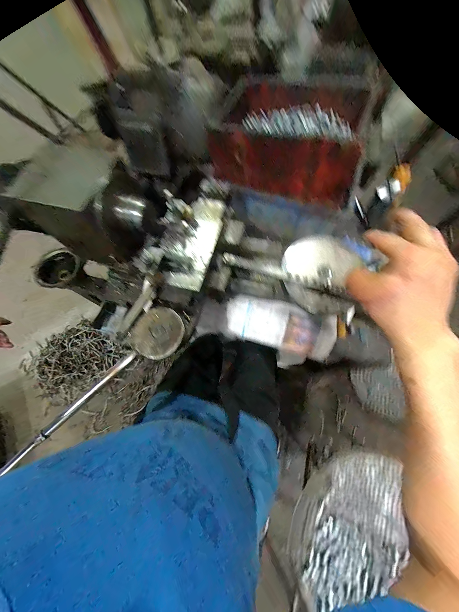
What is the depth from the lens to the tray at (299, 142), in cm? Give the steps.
Edge pixels: (207, 141), (364, 142)
Real span across the view: about 41.2 cm
Apparent span = sqrt((364 - 207)^2 + (142 - 141)^2) = 157 px
Focal length: about 210 px
Distance = focal length * real span / apparent span = 210 * 41.2 / 157 = 55.1 cm
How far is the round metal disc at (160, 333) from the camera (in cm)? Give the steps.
Edge pixels: (130, 333), (185, 333)
Real span across the view: about 10.8 cm
Apparent span = 185 - 130 = 55 px
Distance = focal length * real span / apparent span = 210 * 10.8 / 55 = 41.2 cm
